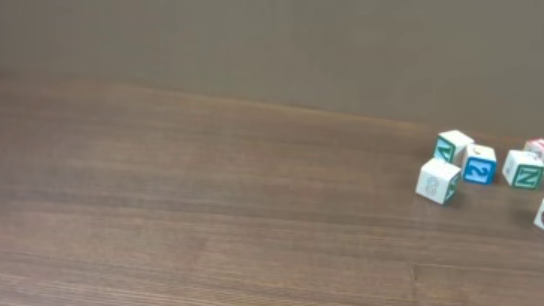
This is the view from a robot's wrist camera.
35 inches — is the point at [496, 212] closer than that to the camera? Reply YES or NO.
YES.
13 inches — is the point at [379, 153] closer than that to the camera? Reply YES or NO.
NO.
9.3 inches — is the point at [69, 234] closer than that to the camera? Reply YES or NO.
NO.
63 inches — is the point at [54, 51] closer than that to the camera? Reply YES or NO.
YES.
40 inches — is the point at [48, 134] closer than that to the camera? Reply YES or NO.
YES.
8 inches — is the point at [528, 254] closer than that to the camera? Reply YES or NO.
NO.
